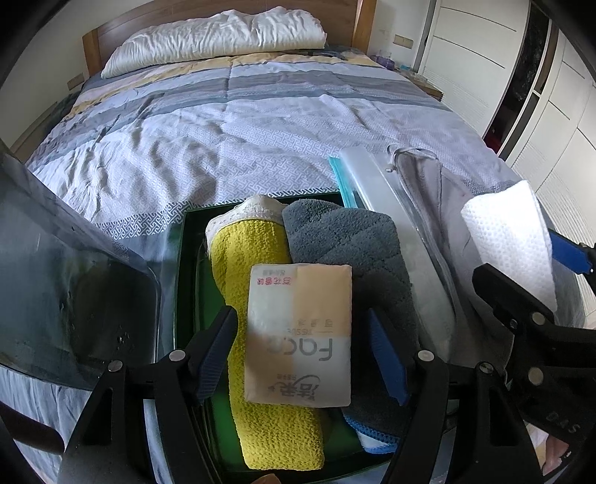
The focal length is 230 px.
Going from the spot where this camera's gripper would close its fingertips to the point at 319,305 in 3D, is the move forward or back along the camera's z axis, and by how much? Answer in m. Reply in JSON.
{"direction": "back", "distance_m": 0.021}

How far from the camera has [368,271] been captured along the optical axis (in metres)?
0.132

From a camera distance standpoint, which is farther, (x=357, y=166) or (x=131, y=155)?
(x=131, y=155)

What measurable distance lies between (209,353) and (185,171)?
24.5 cm

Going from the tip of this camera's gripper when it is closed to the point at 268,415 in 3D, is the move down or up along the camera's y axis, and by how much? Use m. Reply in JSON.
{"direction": "down", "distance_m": 0.058}

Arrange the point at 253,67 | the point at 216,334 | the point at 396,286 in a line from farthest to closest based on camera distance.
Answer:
the point at 253,67
the point at 396,286
the point at 216,334

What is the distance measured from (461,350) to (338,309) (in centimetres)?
13.0

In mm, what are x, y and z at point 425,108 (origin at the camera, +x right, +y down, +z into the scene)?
(333, -379, 456)

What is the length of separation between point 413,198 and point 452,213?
0.137 feet

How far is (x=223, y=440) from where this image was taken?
0.376 ft

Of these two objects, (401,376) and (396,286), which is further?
(396,286)

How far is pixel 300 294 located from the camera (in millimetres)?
112

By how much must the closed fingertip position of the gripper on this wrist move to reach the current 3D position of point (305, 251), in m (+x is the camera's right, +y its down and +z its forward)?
(0.004, -0.035, 0.019)

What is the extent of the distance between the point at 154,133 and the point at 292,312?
15.95 inches

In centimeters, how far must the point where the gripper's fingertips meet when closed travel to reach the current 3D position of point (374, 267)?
5.2

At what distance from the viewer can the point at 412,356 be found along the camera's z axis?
7.5 centimetres

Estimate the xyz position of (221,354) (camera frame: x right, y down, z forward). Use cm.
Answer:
(-3.4, 4.5, 9.0)

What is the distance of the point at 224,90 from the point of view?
43.6 centimetres

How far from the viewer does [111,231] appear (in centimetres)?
20.1

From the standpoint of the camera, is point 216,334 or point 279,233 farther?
point 279,233

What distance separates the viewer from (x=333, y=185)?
0.248 meters

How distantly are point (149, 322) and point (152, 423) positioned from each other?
0.279ft

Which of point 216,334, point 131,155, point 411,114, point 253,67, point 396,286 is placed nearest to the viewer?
point 216,334

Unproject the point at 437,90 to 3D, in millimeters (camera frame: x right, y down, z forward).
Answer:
(915, -1066, 1032)

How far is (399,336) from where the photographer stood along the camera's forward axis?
0.291 ft

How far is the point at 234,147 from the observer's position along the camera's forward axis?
284mm

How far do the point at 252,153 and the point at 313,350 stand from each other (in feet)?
0.829
